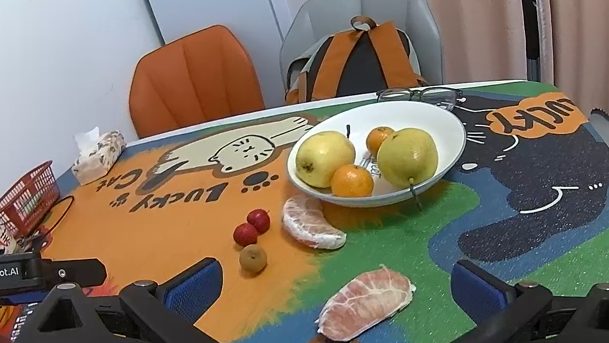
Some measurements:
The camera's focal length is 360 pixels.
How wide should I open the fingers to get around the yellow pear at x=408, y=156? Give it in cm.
Approximately 6.0 centimeters
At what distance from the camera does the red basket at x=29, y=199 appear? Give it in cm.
Approximately 59.9 centimeters
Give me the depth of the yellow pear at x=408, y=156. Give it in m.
Approximately 0.331 meters
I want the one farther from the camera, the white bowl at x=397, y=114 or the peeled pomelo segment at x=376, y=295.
The white bowl
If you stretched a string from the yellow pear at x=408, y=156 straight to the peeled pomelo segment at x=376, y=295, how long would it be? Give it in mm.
Approximately 134 millimeters
